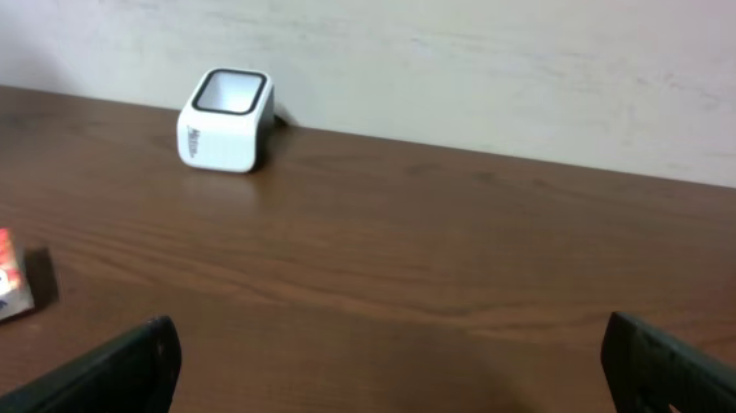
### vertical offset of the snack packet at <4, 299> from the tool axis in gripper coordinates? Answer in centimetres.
down 9.8

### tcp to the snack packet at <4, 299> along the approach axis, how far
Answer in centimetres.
14.4

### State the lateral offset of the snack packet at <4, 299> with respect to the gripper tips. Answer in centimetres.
left 24.6

